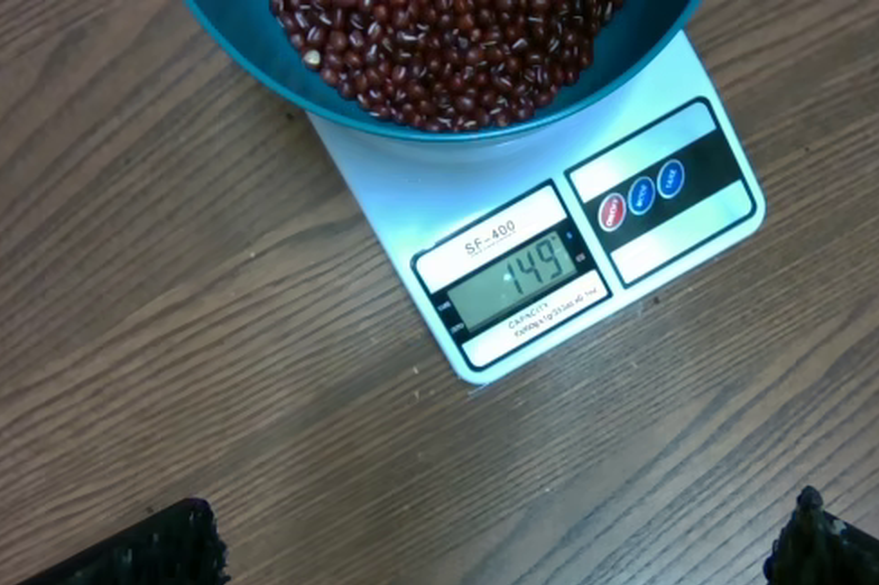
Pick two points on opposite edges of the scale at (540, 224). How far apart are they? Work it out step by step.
True span ≈ 15.1 cm
Edges: (389, 256), (707, 79)
Apparent span = √((707 − 389)² + (256 − 79)²) = 364 px
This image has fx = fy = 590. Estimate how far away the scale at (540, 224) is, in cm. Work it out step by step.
Distance = focal length × true span / apparent span = 590 × 15.1 / 364 = 24.5 cm
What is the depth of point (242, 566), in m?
0.257
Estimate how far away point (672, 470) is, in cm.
26.6
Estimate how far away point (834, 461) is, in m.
0.270
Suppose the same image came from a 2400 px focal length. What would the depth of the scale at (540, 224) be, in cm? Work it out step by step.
Distance = focal length × true span / apparent span = 2400 × 15.1 / 364 = 99.6 cm
